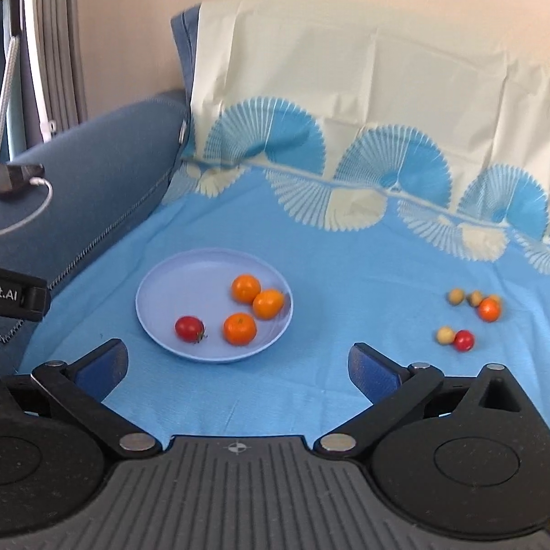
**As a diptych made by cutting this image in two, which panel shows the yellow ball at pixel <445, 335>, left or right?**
Right

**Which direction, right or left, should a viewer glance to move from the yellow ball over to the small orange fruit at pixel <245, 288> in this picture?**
Left

